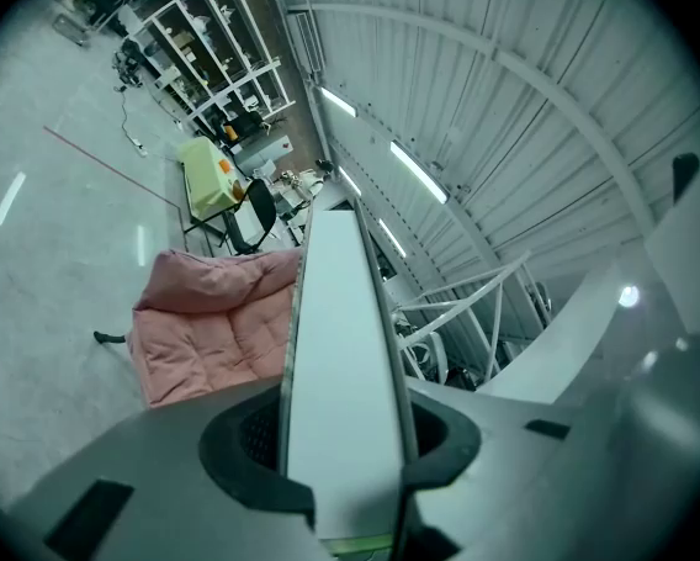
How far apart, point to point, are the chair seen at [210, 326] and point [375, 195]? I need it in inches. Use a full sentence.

The straight-line distance between the chair seen at [210, 326] and point [375, 195] is 199.2 inches.

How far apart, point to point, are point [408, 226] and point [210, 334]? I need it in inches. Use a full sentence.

The straight-line distance between point [408, 226] and point [210, 334] is 187.9 inches.

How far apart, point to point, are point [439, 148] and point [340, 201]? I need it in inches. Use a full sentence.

The straight-line distance between point [439, 148] and point [340, 201] is 131.8 inches.

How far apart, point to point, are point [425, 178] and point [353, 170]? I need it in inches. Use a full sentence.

The straight-line distance between point [425, 178] and point [353, 170] is 124.9 inches.

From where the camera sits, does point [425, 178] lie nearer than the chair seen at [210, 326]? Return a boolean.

false

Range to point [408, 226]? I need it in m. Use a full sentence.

In this image, the depth of point [408, 226] is roughly 4.580 meters.

